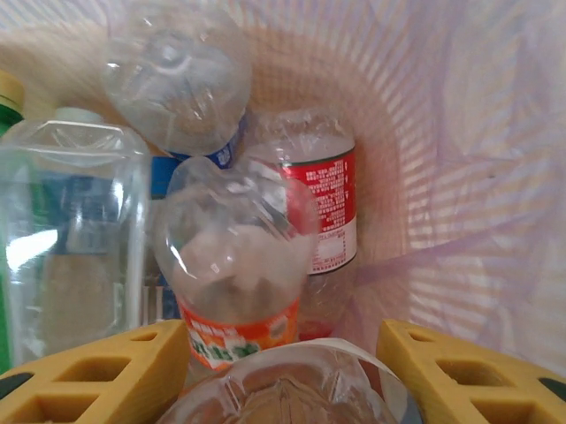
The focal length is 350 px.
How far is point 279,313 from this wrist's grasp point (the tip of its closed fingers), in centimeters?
4.3

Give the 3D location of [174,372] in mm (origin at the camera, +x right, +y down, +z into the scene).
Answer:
(-23, 36, 76)

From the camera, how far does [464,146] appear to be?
0.322ft

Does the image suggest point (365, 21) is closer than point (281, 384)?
No

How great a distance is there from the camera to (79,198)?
133 millimetres

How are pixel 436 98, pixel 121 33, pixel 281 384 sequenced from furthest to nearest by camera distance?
1. pixel 121 33
2. pixel 436 98
3. pixel 281 384

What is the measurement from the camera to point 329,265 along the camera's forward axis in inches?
6.43

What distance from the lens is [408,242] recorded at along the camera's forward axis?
0.479ft

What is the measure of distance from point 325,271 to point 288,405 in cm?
10.1

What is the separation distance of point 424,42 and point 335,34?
4.6 centimetres

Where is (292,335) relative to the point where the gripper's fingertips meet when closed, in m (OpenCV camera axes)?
(0.004, 0.017, 0.048)

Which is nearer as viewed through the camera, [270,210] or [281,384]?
[281,384]

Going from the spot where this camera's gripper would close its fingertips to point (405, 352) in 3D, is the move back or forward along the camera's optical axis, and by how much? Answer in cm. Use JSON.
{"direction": "back", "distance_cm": 2.2}

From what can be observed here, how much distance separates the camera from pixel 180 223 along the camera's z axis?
138 millimetres

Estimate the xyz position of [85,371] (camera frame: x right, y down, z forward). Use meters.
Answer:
(-0.039, 0.032, 0.068)

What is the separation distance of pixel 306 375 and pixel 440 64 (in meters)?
0.090

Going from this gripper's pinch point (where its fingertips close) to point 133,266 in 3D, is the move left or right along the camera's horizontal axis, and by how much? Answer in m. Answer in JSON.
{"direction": "left", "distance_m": 0.059}

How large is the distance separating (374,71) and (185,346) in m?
0.119

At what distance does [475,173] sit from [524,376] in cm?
5.4

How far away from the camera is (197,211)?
0.460ft

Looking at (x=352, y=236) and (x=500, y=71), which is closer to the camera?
(x=500, y=71)

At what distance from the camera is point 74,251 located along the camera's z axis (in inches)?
5.30

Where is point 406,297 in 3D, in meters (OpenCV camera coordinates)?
(0.055, 0.038, 0.152)

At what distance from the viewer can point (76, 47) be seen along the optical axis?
0.162 m

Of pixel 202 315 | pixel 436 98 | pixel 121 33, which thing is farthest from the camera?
pixel 121 33

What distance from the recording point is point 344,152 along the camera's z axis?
15.5cm

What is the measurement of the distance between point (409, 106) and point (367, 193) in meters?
0.061
